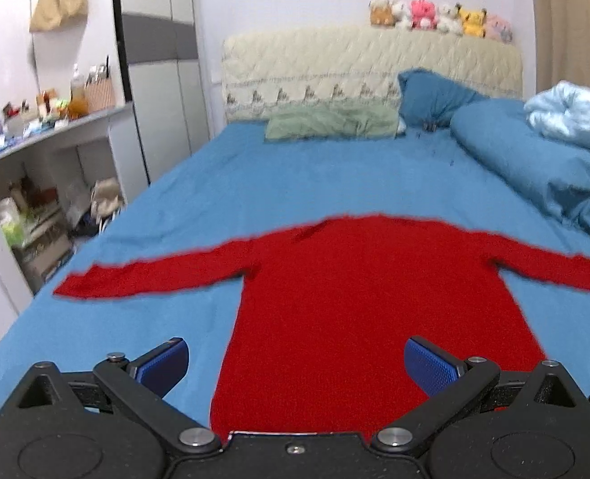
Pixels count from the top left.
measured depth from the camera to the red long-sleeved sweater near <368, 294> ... 0.518m
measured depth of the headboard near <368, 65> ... 1.659m
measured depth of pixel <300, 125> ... 1.494m
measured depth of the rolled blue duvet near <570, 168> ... 0.634m
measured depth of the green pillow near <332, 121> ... 1.474m
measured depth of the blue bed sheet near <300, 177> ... 1.027m
